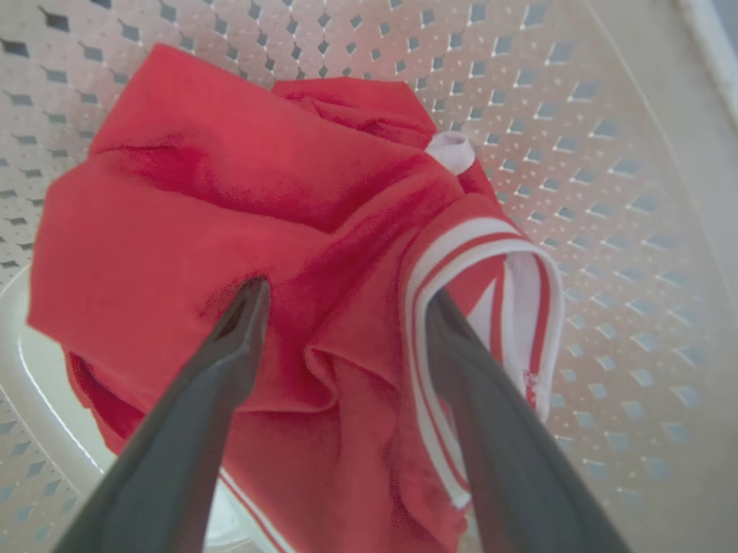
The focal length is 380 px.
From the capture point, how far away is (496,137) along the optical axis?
0.17 m

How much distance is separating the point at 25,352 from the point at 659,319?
28.3 centimetres

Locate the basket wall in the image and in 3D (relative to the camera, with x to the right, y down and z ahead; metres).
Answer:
(629,193), at (0.089, -0.029, 0.131)

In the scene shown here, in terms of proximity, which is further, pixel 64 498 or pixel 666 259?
pixel 64 498

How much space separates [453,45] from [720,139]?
0.313ft

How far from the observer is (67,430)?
0.19 metres

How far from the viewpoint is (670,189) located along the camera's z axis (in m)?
0.12

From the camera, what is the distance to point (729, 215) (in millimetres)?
106

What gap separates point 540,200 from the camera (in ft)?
0.55

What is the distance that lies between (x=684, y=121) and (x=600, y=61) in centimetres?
2.9

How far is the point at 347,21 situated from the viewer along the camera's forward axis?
14.4 cm

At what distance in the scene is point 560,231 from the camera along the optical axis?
0.544ft

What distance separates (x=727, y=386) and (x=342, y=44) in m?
0.18

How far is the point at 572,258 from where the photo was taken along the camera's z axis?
0.17m

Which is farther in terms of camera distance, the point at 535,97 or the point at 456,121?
the point at 456,121

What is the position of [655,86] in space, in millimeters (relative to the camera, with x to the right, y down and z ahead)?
(80, -53, 105)

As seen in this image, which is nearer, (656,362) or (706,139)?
(706,139)

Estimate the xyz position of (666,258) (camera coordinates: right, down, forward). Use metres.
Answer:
(0.100, -0.006, 0.129)
